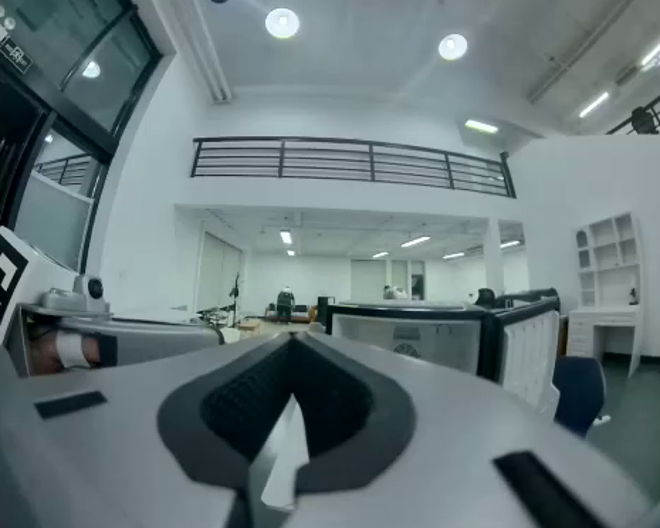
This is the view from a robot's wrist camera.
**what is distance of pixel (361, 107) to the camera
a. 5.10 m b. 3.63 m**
b.

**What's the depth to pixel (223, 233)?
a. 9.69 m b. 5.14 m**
b.

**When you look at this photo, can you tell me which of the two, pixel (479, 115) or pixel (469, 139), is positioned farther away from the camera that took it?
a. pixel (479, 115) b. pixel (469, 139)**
b.

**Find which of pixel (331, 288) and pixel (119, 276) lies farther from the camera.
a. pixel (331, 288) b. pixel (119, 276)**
a.

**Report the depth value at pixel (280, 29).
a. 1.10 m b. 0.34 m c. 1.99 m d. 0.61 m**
c.

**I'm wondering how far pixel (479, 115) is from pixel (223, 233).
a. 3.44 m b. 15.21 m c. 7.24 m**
c.

